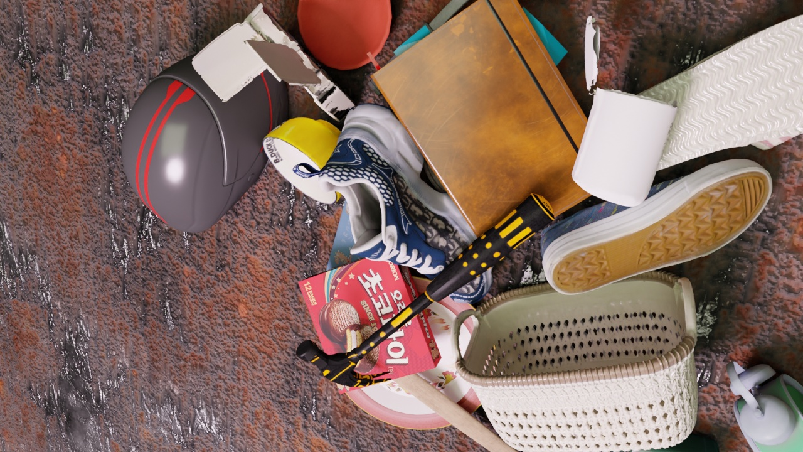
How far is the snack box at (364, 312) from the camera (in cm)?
72.5
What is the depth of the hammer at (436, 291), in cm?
63.2
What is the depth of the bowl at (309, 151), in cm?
72.0
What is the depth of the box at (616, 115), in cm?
54.7
